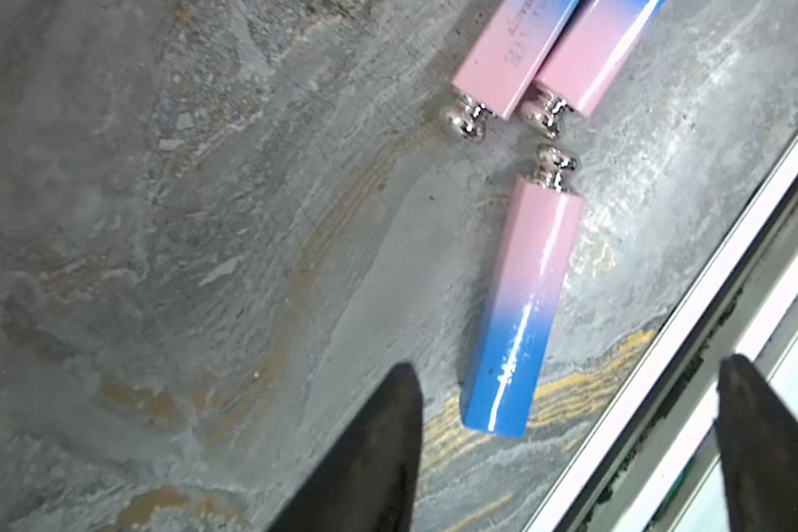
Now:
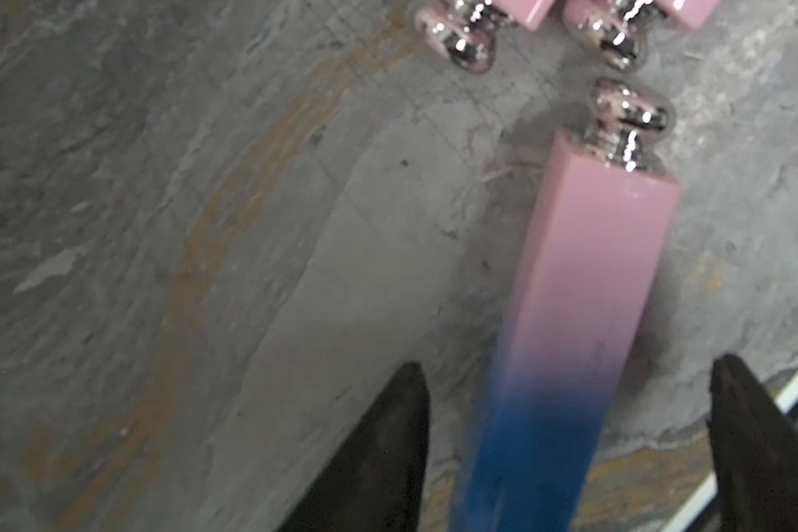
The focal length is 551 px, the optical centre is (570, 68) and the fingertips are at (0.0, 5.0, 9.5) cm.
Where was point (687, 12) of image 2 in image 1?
[583, 109]
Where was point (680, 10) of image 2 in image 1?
[580, 108]
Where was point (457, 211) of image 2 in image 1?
[461, 225]
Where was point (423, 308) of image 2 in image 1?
[441, 286]
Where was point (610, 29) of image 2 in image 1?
[545, 118]
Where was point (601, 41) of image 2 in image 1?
[540, 124]
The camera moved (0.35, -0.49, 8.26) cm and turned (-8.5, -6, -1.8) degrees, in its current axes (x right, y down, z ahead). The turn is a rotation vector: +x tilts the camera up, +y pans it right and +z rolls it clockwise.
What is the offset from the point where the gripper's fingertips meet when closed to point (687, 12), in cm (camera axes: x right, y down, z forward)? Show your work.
In image 1: (583, 109)
Lens distortion: small
With the camera's turn undone = (583, 109) rotated by (8.5, 6, 1.8) degrees = (641, 28)
Parallax in x = 641 - 687 = -46 px
Pixels from centre = 641 - 570 = 71 px
Depth = (focal length · move right - pixels from centre · move ahead) / parallax = (551 · 0.35 - 71 · 8.26) / (-46) = (192.85 - 586.46) / (-46) = -393.61 / (-46) = 8.6 cm
Right of the camera = (x - centre x) · depth / focal length = (687 - 570) · 8.6 / 551 = 1.8 cm
Down from the camera = (y - centre y) · depth / focal length = (12 - 68) · 8.6 / 551 = -0.9 cm
Offset = (right, down, depth) - fingertips = (1.8, -0.9, 8.6) - (0.0, 5.0, 9.5) = (1.8, -5.9, -0.9) cm
If I closed now, would that point be between the fingertips? no
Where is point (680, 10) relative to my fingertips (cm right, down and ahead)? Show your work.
In image 1: (580, 108)
Lens distortion: small
With the camera's turn undone = (580, 108) rotated by (8.5, 6, 1.8) degrees = (638, 27)
Parallax in x = 638 - 680 = -42 px
Pixels from centre = 638 - 570 = 68 px
Depth = (focal length · move right - pixels from centre · move ahead) / parallax = (551 · 0.35 - 68 · 8.26) / (-42) = (192.85 - 561.68) / (-42) = -368.83 / (-42) = 8.8 cm
Right of the camera = (x - centre x) · depth / focal length = (680 - 570) · 8.8 / 551 = 1.8 cm
Down from the camera = (y - centre y) · depth / focal length = (10 - 68) · 8.8 / 551 = -0.9 cm
Offset = (right, down, depth) - fingertips = (1.8, -0.9, 8.8) - (0.0, 5.0, 9.5) = (1.8, -5.9, -0.7) cm
If I closed now, would that point be between the fingertips? no
